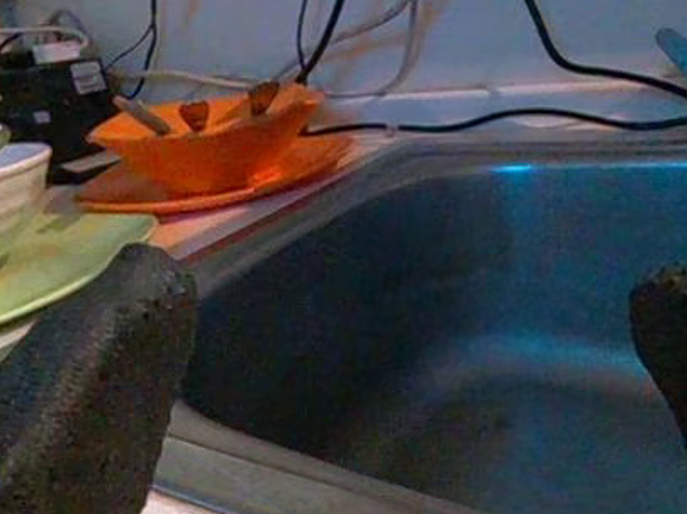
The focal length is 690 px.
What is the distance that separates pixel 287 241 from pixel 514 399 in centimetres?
22.1

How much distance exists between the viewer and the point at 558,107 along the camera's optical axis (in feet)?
1.828

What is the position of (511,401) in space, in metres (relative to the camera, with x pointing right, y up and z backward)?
(0.126, -0.108, -0.512)

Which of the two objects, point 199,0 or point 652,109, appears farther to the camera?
point 199,0

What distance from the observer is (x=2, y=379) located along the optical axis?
0.069 meters

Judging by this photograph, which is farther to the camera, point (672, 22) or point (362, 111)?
point (362, 111)

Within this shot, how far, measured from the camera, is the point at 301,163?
1.740ft

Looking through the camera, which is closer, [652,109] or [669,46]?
[669,46]

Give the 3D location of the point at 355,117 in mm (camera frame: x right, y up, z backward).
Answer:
(12, 137, -666)

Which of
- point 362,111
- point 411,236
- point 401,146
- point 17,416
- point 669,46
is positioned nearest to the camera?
point 17,416

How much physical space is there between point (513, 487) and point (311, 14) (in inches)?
17.87

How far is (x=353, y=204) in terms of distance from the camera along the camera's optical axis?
0.475 m

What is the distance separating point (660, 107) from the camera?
507 mm

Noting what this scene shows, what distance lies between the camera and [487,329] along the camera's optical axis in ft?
1.760

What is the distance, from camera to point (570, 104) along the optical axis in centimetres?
55.0

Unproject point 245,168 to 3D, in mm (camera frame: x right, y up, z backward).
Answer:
(-74, 66, -515)

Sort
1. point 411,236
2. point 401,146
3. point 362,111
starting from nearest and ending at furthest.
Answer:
point 411,236 < point 401,146 < point 362,111

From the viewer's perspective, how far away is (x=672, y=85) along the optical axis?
0.487 m

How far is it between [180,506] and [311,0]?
548 millimetres

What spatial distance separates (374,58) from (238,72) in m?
0.166

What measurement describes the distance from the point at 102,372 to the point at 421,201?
44.4cm

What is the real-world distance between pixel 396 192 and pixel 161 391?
419 millimetres

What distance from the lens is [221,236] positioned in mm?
443
